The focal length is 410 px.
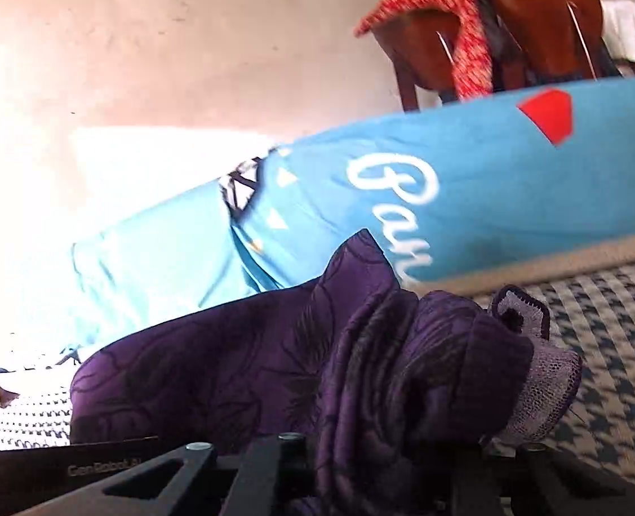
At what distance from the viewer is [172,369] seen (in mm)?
204

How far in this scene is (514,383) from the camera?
8.9cm

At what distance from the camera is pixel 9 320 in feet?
1.949

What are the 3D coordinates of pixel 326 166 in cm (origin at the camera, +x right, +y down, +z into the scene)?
(0.8, -9.3, 41.8)

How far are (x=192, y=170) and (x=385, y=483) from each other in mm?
1145

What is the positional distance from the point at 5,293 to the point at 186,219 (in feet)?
1.416

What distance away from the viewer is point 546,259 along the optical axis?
357 mm

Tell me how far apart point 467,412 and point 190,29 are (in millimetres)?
1284

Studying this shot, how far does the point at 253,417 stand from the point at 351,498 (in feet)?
0.399

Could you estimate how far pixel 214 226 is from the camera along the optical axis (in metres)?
0.457

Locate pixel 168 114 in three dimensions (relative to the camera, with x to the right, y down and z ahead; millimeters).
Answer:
(-414, -404, 1063)

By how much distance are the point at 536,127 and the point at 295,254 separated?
276mm

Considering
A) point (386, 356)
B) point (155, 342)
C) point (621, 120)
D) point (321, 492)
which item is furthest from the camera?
point (621, 120)

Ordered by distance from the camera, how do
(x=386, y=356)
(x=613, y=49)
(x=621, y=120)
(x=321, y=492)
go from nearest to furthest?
(x=321, y=492), (x=386, y=356), (x=621, y=120), (x=613, y=49)

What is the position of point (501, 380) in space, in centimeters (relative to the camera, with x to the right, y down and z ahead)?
(4.3, 2.8, 8.9)

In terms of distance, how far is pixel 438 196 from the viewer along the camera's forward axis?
1.276ft

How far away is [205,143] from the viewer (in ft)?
3.745

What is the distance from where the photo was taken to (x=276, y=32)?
1.240 meters

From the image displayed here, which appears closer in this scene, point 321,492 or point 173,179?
point 321,492

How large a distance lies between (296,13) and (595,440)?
146.5 cm

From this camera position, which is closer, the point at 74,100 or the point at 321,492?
the point at 321,492

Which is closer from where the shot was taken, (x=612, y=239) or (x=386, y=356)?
(x=386, y=356)

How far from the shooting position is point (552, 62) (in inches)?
36.00
